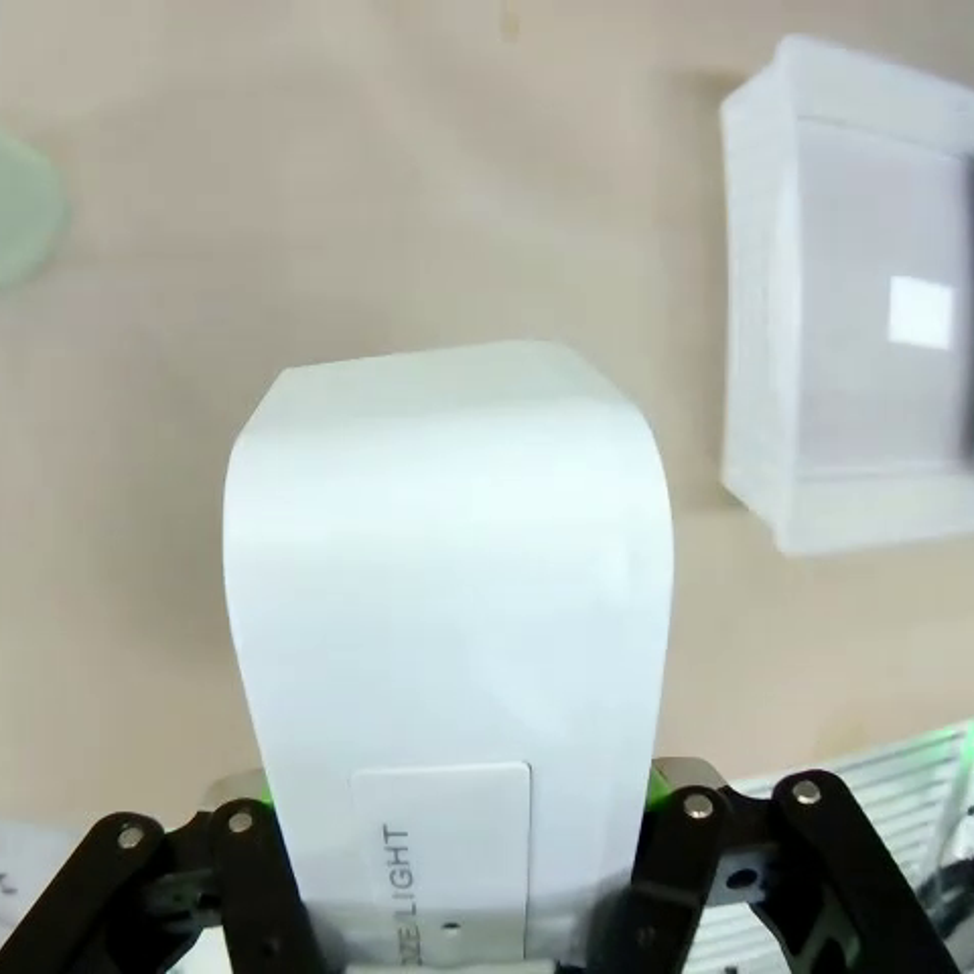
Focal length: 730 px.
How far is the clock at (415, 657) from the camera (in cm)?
8.4
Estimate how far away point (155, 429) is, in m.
0.32
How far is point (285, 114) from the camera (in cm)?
28.1
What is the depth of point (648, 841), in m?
0.10
